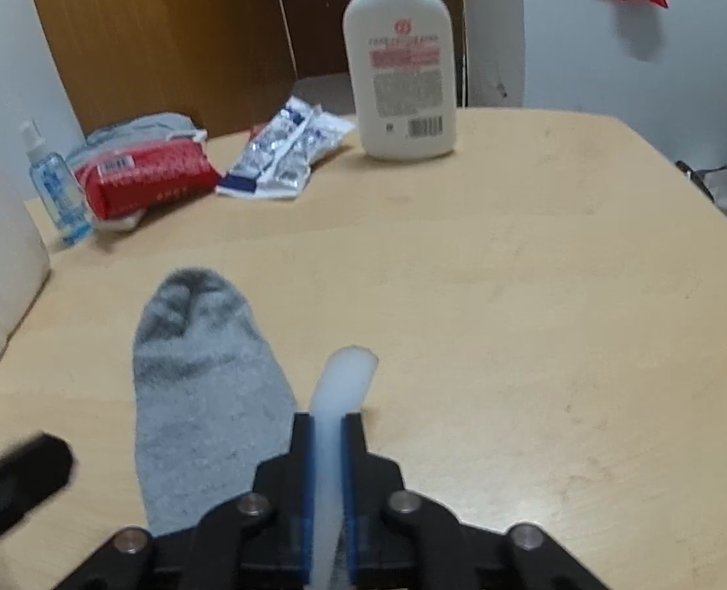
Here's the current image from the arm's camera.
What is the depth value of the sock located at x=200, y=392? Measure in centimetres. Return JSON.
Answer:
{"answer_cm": 16.6}
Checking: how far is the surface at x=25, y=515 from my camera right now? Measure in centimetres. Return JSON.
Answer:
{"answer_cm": 6.3}
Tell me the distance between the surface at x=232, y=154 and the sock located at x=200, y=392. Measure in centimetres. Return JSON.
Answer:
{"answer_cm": 28.7}
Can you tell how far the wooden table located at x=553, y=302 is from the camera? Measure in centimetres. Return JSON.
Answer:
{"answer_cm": 19.3}
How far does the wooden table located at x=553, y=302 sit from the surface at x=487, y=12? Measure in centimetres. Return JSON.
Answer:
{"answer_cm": 179.4}
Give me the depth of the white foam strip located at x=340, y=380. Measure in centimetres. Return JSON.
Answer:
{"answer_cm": 13.2}
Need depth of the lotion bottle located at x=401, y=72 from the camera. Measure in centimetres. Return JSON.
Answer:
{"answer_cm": 26.1}
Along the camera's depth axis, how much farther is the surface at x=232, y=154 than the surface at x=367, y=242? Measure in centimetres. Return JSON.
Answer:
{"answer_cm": 13.3}
